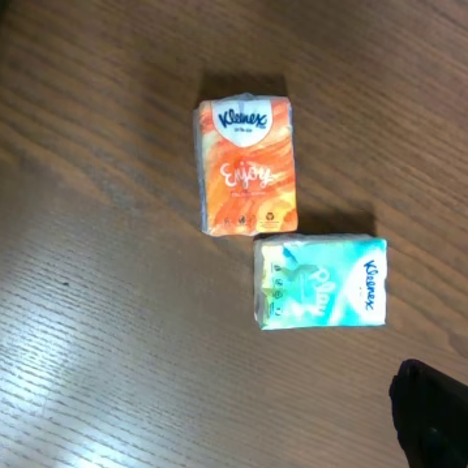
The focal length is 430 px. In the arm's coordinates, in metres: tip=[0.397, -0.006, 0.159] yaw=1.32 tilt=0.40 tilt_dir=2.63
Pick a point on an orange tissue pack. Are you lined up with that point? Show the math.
Orange tissue pack: pixel (244, 121)
Spot straight below the gripper: (148, 272)
Gap right in the image ≈ 0.050 m
Gap up in the image ≈ 0.086 m
Image right, in the arm's axes = (cos(yaw), sin(yaw)) = (cos(1.32), sin(1.32)) = (0.248, 0.969)
Image up, in the arm's axes = (-sin(yaw), cos(yaw)) = (-0.969, 0.248)
Move = gap right × image right + gap up × image up = 0.050 × (0.248, 0.969) + 0.086 × (-0.969, 0.248) = (-0.071, 0.070) m
Goal = tip + move = (0.397, -0.006) + (-0.071, 0.070) = (0.326, 0.064) m
Distance to move = √((-0.071)² + 0.070²) = 0.100 m
Lined up (within 0.02 m)? 0.100 ≥ 0.02, so no
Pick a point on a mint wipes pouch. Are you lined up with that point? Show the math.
Mint wipes pouch: pixel (320, 273)
Spot straight below the gripper: (148, 272)
Gap right in the image ≈ 0.095 m
Gap up in the image ≈ 0.004 m
Image right, in the arm's axes = (cos(yaw), sin(yaw)) = (cos(1.32), sin(1.32)) = (0.248, 0.969)
Image up, in the arm's axes = (-sin(yaw), cos(yaw)) = (-0.969, 0.248)
Move = gap right × image right + gap up × image up = 0.095 × (0.248, 0.969) + 0.004 × (-0.969, 0.248) = (0.020, 0.093) m
Goal = tip + move = (0.397, -0.006) + (0.020, 0.093) = (0.417, 0.087) m
Distance to move = √(0.020² + 0.093²) = 0.095 m
Lined up (within 0.02 m)? 0.095 ≥ 0.02, so no
